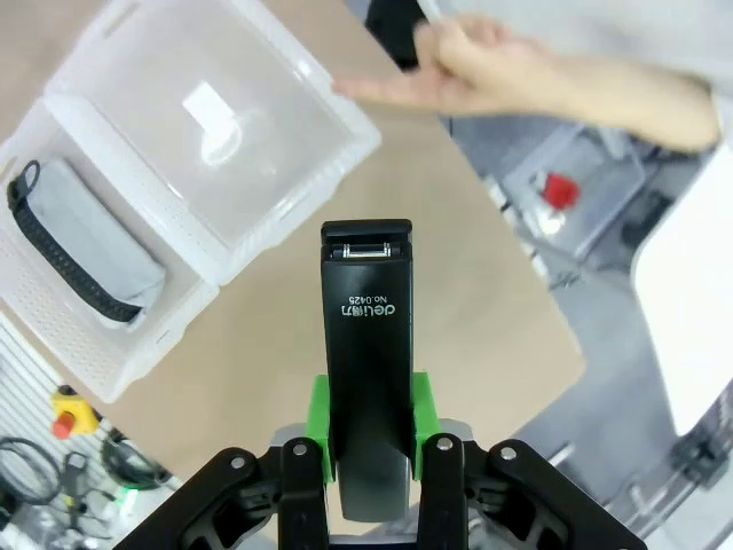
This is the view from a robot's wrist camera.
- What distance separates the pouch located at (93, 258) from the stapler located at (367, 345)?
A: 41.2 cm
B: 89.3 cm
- A: 41.2 cm
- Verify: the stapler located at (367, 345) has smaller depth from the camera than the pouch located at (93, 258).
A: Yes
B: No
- A: Yes
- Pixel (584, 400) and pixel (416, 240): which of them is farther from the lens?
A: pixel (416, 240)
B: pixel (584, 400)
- B: pixel (584, 400)
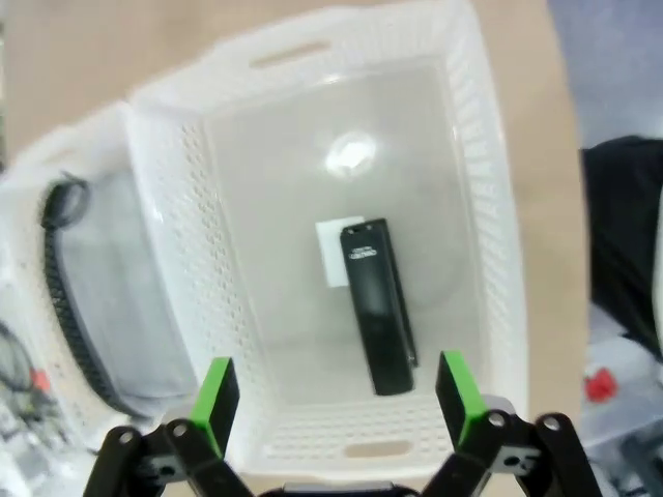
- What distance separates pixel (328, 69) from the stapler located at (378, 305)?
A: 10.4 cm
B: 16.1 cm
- B: 16.1 cm
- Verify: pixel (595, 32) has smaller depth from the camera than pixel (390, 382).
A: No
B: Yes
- A: No
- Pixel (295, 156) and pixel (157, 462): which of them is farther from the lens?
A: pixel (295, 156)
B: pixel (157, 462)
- A: pixel (295, 156)
